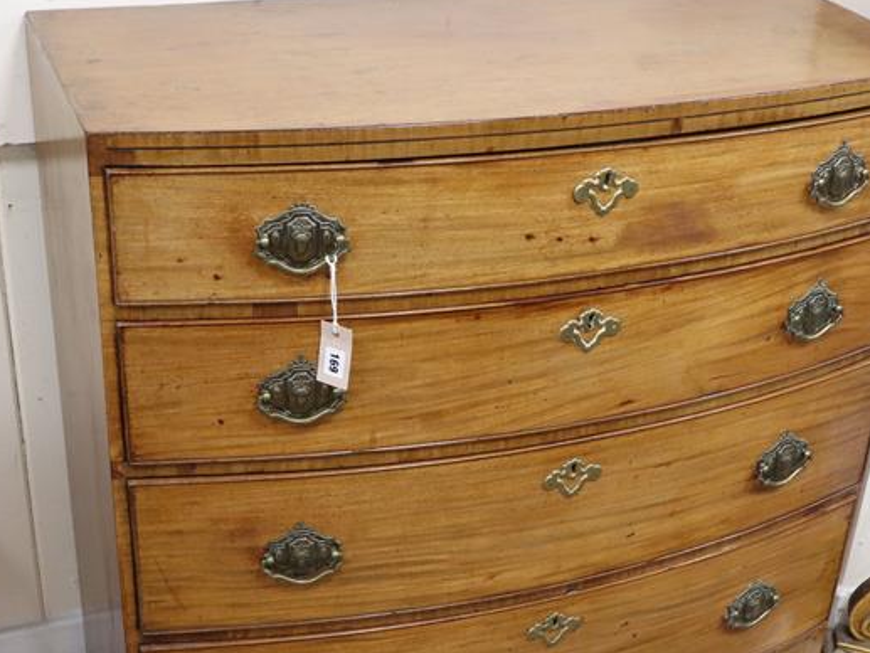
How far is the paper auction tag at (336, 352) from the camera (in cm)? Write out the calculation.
Opposite edges: (338, 323), (332, 388)
Real size ≈ 7.3 cm
Size in pixels = √((338 - 332)² + (388 - 323)²) = 65 px
Focal length ≈ 1480 px
Depth = focal length × real size / size in pixels = 1480 × 7.3 / 65 = 166.2 cm
